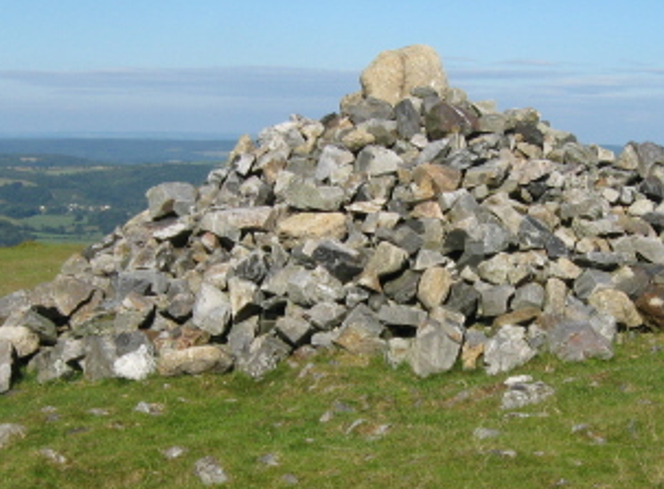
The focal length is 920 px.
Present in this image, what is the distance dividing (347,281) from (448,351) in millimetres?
4085

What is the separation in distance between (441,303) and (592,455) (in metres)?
7.74

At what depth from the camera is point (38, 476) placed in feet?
57.5

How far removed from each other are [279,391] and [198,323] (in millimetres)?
3579

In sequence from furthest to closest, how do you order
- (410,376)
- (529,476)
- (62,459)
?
(410,376)
(62,459)
(529,476)

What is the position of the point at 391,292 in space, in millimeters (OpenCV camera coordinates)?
(1558, 1256, 23829)

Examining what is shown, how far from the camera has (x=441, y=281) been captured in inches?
905

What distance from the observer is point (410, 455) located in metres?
16.7

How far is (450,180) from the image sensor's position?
2692cm

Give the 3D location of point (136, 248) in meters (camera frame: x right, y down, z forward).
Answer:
(-5.82, 0.15, 28.48)

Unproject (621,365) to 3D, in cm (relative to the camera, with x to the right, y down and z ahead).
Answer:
(660, 275, 2051)

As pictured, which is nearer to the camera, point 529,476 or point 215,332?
point 529,476

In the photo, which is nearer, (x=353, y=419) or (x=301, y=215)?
(x=353, y=419)

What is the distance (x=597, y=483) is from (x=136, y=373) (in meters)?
12.3

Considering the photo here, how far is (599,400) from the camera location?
59.8 feet

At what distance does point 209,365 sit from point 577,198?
11.5 metres

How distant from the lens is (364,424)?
18.5 m

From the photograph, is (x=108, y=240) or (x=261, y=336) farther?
(x=108, y=240)

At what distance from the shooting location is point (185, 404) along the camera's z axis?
2097 cm

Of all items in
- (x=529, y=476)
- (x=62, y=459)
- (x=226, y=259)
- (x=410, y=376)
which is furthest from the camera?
(x=226, y=259)

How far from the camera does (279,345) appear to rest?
75.4ft

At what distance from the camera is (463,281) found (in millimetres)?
23267

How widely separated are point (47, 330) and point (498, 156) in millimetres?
13990
